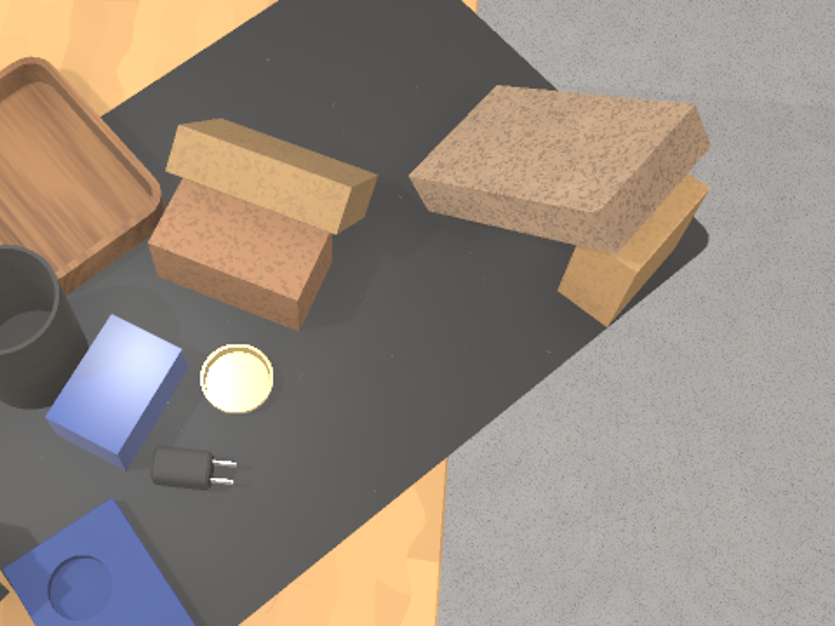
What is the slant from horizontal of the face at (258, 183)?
38 degrees
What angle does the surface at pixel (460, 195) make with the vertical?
1 degree
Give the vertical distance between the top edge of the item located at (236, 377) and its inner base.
8 millimeters
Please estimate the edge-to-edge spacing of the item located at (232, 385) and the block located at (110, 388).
12 millimeters
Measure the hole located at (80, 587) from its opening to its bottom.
9 millimeters
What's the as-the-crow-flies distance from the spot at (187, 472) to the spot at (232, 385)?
81 millimeters
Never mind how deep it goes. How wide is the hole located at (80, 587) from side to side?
44 millimeters
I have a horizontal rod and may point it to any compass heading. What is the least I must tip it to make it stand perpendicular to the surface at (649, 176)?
39 degrees
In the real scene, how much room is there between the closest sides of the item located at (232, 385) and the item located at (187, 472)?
34 millimeters
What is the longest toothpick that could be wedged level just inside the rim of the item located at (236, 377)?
49 millimeters
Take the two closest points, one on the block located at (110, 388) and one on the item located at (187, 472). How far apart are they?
15 millimeters
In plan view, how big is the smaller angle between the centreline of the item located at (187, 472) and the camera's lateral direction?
4 degrees
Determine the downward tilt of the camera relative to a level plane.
66 degrees
